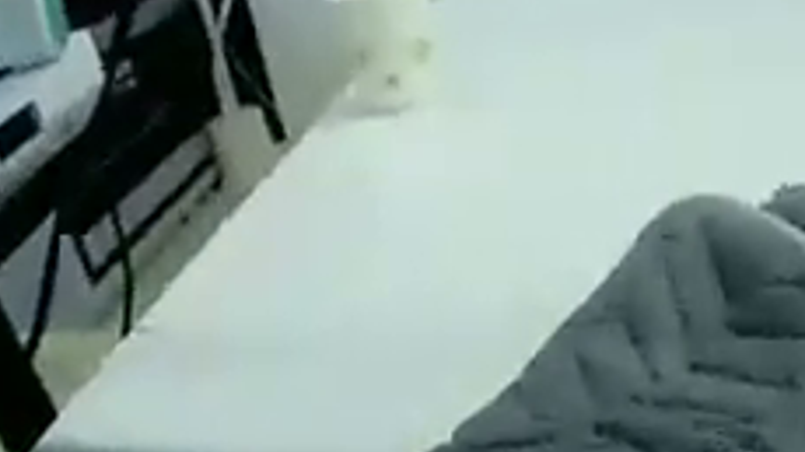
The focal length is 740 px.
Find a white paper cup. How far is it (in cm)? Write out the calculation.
Location: (383, 12)
Edge pixels: (340, 45), (431, 40)
Span in pixels = sqrt((431 - 340)^2 + (45 - 40)^2) = 91 px
Actual span ≈ 6.0 cm
Distance = focal length * actual span / span in pixels = 740 * 6.0 / 91 = 48.8 cm
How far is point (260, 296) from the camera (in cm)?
31.2
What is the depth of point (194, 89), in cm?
250.1
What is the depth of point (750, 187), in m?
0.30
